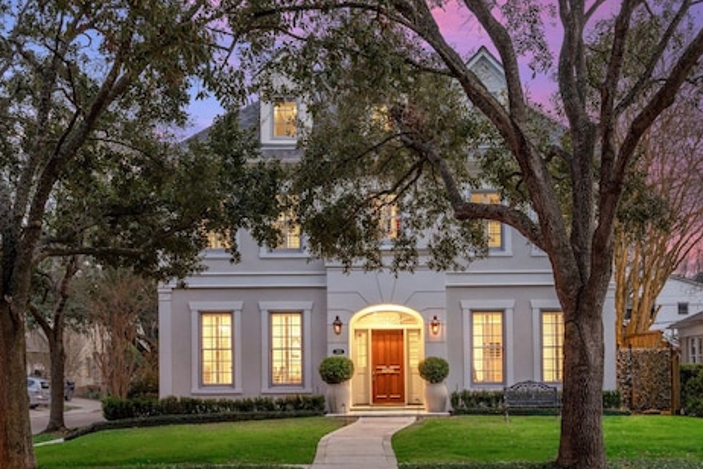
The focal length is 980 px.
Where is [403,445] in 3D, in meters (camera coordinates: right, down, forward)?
(0.94, 3.78, 17.65)

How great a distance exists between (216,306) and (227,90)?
15773mm

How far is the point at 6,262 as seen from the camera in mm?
13936

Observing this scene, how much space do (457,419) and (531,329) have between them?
215 inches

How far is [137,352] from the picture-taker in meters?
36.1

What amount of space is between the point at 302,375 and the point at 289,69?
15.5m

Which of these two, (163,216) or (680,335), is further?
(680,335)

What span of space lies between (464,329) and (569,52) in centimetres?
1469

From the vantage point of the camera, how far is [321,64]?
12.4 meters

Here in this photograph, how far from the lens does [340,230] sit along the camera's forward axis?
55.9ft

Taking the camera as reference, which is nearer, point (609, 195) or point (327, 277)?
point (609, 195)

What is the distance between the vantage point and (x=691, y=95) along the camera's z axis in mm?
16529

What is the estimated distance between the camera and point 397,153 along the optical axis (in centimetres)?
1766

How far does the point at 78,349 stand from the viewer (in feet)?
218

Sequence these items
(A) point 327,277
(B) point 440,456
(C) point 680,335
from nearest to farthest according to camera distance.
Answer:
(B) point 440,456, (A) point 327,277, (C) point 680,335

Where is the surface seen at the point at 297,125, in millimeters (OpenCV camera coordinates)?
(-1120, -2260, 20378)

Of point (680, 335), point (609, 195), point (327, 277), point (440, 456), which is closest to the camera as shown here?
point (609, 195)

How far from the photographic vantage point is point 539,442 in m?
16.9

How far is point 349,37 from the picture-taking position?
12.2 meters

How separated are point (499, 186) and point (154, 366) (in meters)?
22.8

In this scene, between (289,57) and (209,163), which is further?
(209,163)

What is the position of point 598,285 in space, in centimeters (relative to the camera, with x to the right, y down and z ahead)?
(311, 64, 1225)

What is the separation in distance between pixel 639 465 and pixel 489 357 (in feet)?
47.1
